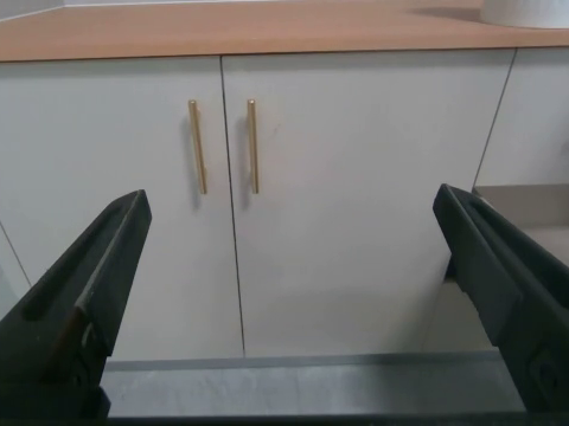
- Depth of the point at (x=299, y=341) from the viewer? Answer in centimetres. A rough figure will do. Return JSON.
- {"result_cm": 83}
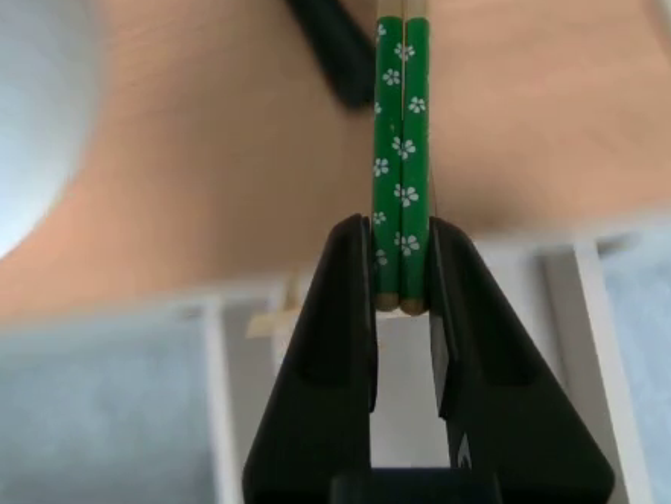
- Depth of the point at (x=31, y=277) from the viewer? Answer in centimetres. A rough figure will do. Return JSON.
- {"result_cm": 20}
